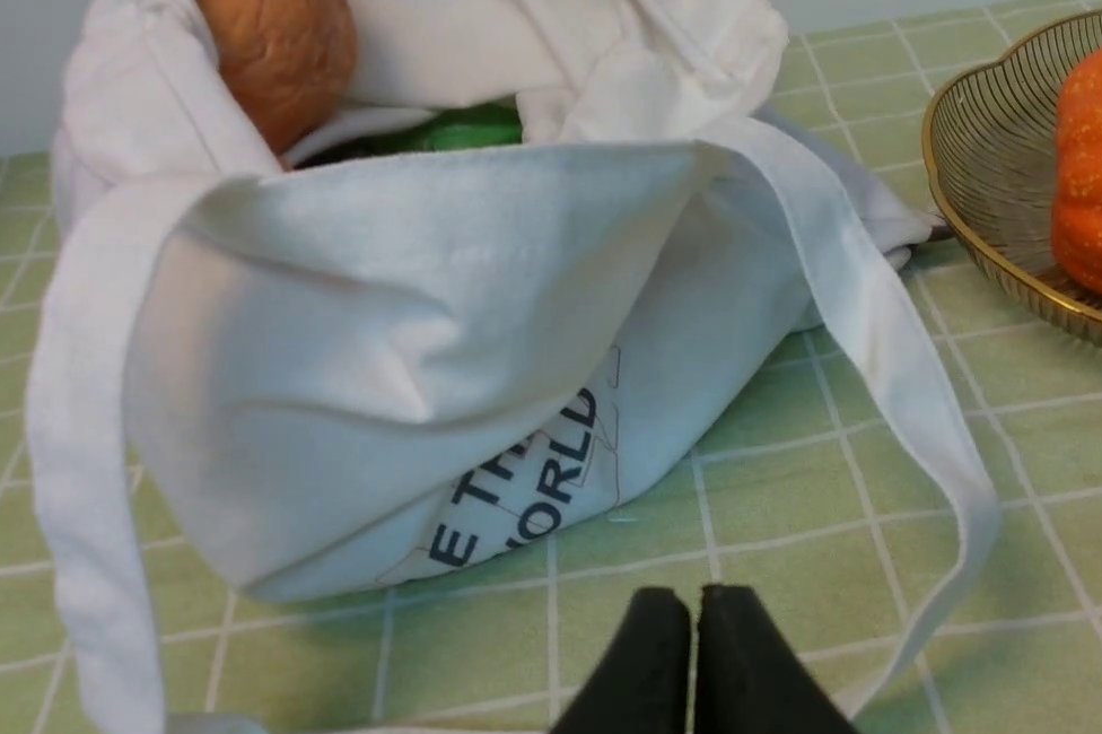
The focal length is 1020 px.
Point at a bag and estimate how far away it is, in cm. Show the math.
Pixel: (408, 350)
Endpoints: (27, 397), (953, 397)
Size in the image = 953 - 27 = 926 px
Actual size ≈ 19.2 cm
Depth = focal length · actual size / size in the image = 1020 · 19.2 / 926 = 21.1 cm
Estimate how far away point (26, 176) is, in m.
0.52
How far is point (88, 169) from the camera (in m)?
0.23
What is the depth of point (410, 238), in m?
0.21
